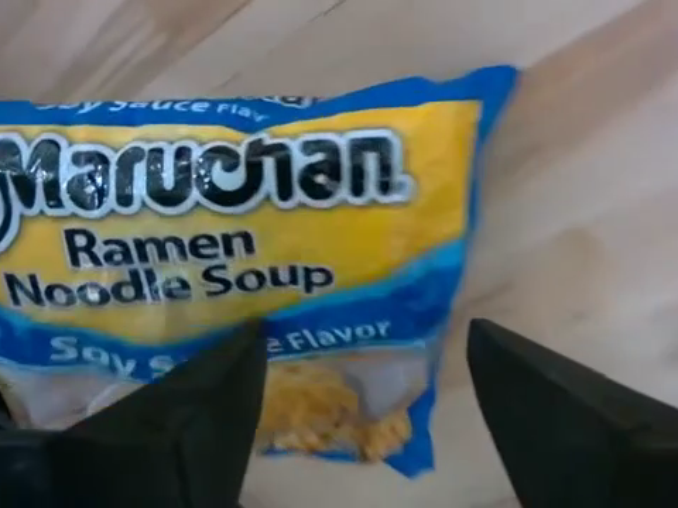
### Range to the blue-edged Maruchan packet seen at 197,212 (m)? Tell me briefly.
Somewhere near 0.083 m.

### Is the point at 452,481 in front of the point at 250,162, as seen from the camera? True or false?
False.

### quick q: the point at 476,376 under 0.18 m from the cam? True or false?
True.

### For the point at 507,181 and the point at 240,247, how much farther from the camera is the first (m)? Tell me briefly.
Around 0.040 m deeper.

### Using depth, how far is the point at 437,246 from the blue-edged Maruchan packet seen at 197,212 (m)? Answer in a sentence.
My estimate is 0.046 m.

